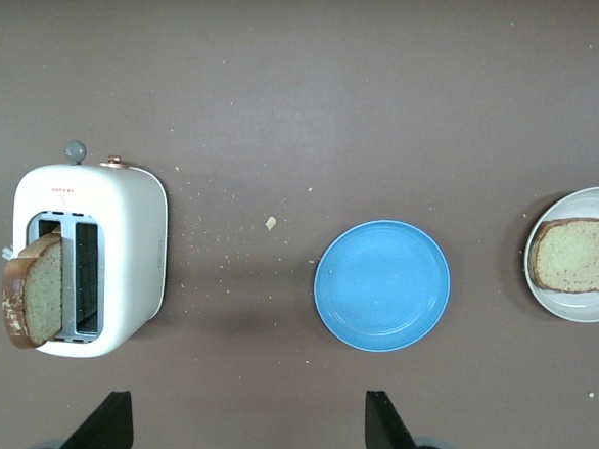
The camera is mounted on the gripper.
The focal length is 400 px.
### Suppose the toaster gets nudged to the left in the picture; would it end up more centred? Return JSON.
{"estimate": "no"}

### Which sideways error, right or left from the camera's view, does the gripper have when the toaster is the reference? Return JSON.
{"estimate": "right"}

